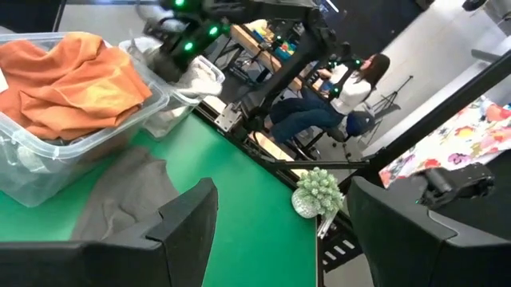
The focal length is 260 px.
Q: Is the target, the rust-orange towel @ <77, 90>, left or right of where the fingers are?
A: Left
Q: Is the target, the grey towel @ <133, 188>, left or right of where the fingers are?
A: Left
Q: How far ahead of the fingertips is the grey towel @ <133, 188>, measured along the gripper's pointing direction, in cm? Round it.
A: Approx. 33cm
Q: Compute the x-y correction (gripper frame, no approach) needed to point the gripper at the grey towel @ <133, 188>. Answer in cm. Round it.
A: Left by 24cm, down by 18cm
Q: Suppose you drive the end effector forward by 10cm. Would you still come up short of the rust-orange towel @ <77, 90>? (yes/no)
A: Yes
